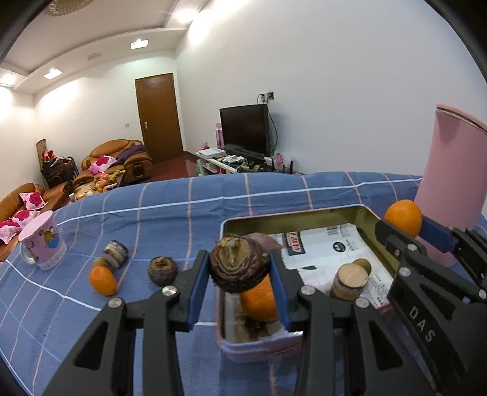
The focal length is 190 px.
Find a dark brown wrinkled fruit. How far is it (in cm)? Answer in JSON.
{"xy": [239, 265], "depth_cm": 10.1}
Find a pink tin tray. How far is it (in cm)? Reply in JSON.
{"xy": [292, 215], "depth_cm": 22.4}
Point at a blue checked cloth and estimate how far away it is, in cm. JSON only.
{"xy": [183, 210], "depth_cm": 27.1}
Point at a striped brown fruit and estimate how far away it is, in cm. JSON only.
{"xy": [115, 254], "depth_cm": 20.9}
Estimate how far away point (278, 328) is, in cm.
14.0
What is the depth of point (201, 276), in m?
0.09
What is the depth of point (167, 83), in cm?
332.0
